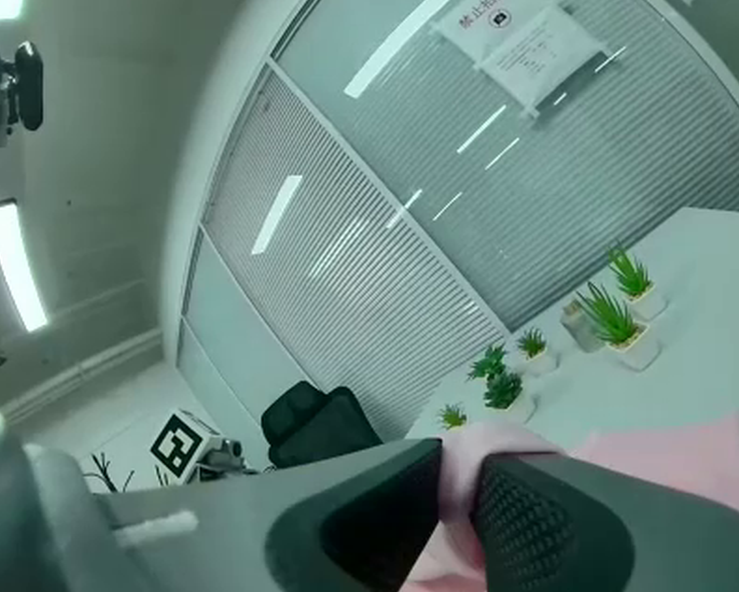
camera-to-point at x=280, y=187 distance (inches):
52.9
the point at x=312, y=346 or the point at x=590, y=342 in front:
point at x=590, y=342
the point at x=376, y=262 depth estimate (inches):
45.1
